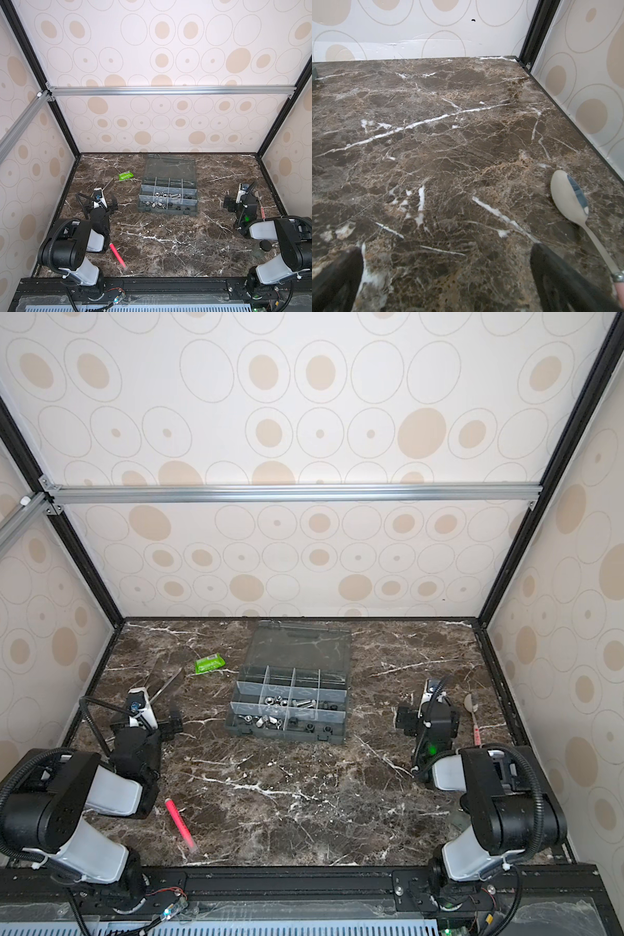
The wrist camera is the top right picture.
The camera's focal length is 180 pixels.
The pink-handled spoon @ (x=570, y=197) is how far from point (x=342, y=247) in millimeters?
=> 223 millimeters
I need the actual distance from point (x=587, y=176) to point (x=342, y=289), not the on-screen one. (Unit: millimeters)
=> 251 millimeters
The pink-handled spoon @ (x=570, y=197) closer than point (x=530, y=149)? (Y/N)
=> Y
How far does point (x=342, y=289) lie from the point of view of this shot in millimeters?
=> 73 millimeters
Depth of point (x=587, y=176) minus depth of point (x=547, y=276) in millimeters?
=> 141 millimeters
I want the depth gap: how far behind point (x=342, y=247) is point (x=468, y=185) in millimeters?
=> 56 millimeters
